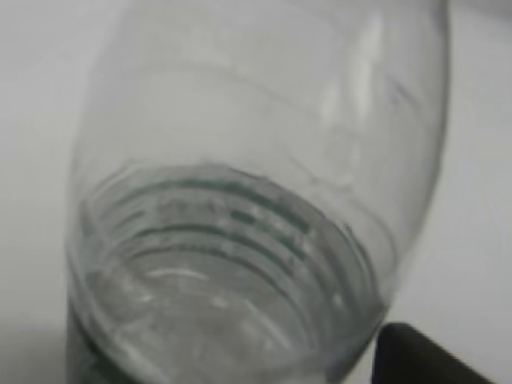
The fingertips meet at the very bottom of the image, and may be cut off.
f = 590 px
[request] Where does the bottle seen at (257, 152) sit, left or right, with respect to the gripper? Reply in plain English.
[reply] Aligning the TCP with the bottle seen at (257, 152) requires a shift to the right.
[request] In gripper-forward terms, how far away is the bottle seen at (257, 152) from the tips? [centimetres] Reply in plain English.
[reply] In the pointing direction, the distance still to close between the jaws and the bottle seen at (257, 152) is 16.0 centimetres.
